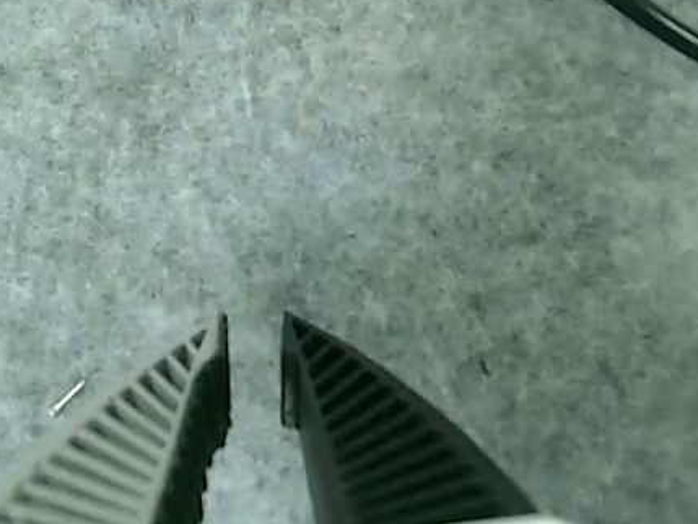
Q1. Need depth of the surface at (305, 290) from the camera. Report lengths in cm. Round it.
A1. Somewhere near 16cm.

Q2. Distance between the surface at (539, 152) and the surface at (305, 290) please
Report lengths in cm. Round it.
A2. They're about 6cm apart.

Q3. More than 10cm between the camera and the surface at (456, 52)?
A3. Yes.

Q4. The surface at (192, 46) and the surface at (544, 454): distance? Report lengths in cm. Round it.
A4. Best guess: 11cm.

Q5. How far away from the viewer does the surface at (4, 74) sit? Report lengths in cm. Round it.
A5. 15cm from the camera.

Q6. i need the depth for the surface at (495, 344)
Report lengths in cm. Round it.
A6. That's 16cm.

